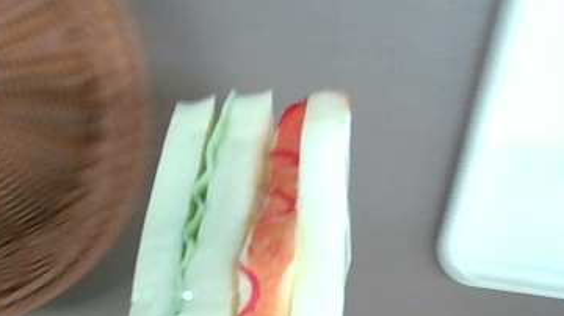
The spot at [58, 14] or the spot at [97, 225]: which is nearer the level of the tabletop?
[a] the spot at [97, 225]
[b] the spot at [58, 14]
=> b
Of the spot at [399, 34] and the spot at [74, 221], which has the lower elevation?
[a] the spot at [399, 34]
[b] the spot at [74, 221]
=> a
